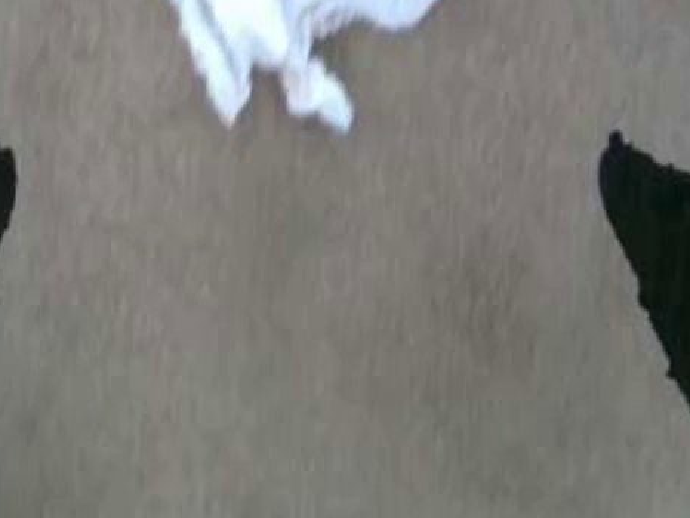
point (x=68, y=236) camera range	28.0 centimetres
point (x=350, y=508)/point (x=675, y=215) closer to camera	point (x=675, y=215)
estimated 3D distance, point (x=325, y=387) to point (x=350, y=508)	3.5 centimetres
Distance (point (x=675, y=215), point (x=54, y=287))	23.6 centimetres
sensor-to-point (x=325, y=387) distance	28.1 centimetres
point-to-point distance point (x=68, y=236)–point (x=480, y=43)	17.4 centimetres
